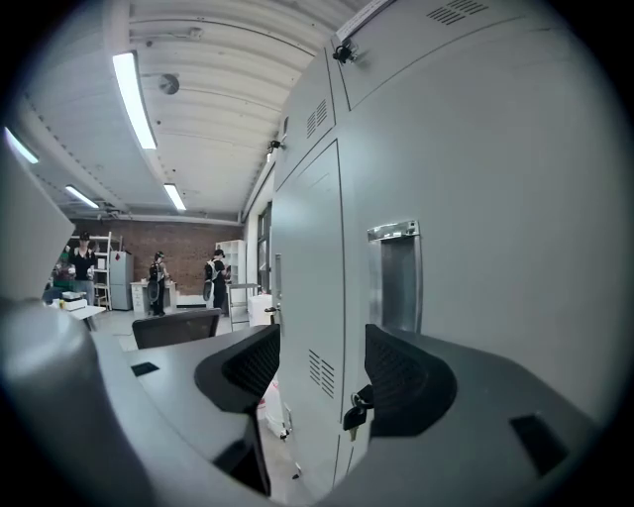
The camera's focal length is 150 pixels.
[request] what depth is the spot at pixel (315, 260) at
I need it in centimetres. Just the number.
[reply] 22.0
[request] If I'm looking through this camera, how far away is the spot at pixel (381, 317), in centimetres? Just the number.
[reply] 12.4
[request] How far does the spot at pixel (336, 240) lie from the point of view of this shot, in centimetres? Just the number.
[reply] 18.2
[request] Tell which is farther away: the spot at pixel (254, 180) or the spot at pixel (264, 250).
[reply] spot at pixel (264, 250)
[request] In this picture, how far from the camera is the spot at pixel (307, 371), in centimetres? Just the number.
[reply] 23.4
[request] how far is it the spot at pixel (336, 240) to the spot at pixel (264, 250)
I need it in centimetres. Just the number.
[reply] 360.0
